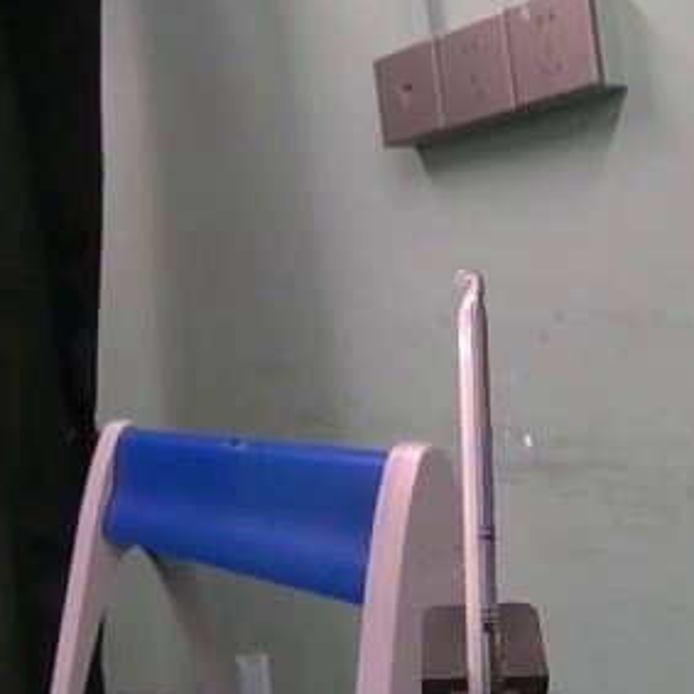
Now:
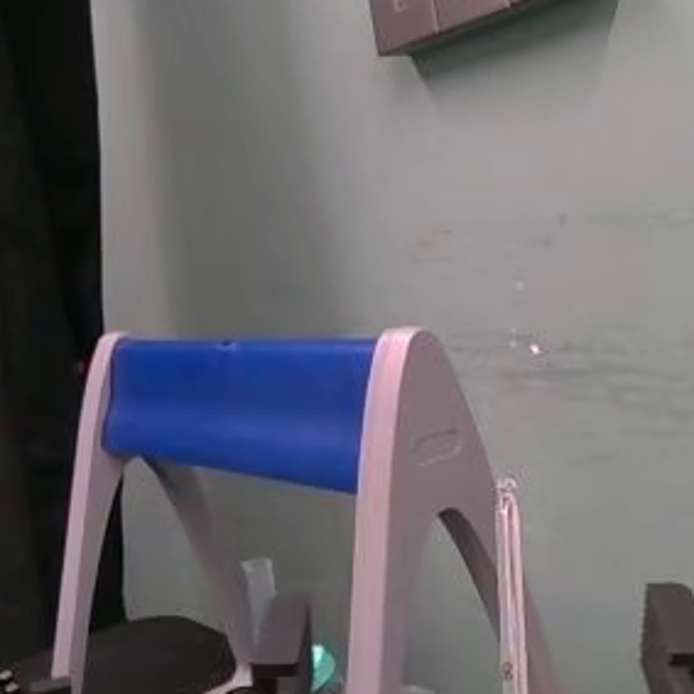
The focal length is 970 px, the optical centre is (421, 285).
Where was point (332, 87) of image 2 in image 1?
[336, 171]
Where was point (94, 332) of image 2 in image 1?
[88, 401]
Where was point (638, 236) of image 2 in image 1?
[635, 336]
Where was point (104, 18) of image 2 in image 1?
[112, 88]
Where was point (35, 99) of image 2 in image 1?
[42, 168]
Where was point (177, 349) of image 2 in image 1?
[184, 444]
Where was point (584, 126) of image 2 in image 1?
[585, 226]
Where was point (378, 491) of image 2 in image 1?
[385, 613]
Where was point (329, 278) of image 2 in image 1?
[326, 357]
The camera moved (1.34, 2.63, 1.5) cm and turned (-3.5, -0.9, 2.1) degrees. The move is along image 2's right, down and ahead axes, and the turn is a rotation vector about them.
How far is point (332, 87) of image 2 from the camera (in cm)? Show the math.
In image 1: (336, 171)
Lens distortion: small
Without the rotation = (336, 171) rotated by (3.5, 0.9, -2.1) degrees = (345, 114)
Parallax in y = 114 − 87 = 27 px
Pixels from centre = 114 − 285 = -171 px
Depth = (focal length × move down − pixels from centre × move ahead) / parallax = (970 × 2.63 − (-171) × 1.5) / 27 = (2551.1 − (-256.5)) / 27 = 2807.6 / 27 = 104.0 cm
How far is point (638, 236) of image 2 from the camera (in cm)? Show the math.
In image 1: (635, 336)
Lens distortion: small
Without the rotation = (635, 336) rotated by (3.5, 0.9, -2.1) degrees = (651, 269)
Parallax in y = 269 − 236 = 33 px
Pixels from centre = 269 − 285 = -16 px
Depth = (focal length × move down − pixels from centre × move ahead) / parallax = (970 × 2.63 − (-16) × 1.5) / 33 = (2551.1 − (-24)) / 33 = 2575.1 / 33 = 78.0 cm
